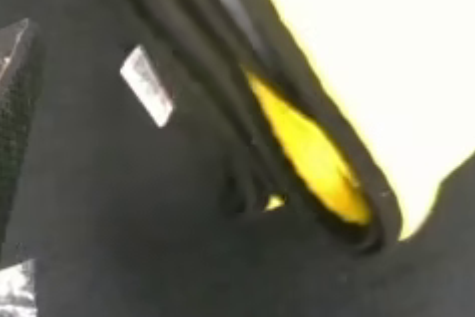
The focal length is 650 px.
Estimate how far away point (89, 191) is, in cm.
21.2
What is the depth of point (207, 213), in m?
0.22
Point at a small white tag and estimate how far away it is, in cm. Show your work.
Position in the image: (137, 69)
Endpoints: (129, 57), (169, 117)
Apparent size = sqrt((169 - 129)^2 + (117 - 57)^2) = 72 px
Real size: about 2.4 cm
Distance = focal length * real size / apparent size = 650 * 2.4 / 72 = 21.7 cm
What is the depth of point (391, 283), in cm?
24.9
